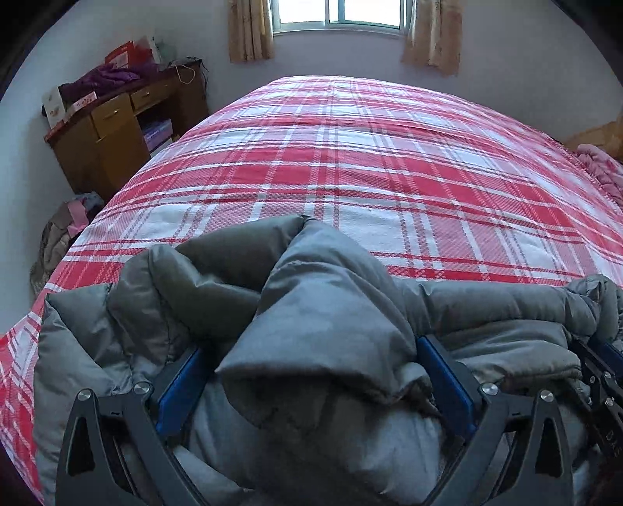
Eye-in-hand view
the spot at pixel (x=430, y=197) depth estimate (millimetres): 178
camera range to the spot at pixel (x=125, y=173) (millimetres): 909
range to the spot at pixel (x=367, y=236) (millimetres): 150
how much farther the spot at pixel (x=174, y=102) is than the spot at pixel (x=122, y=315) (millimetres): 1039
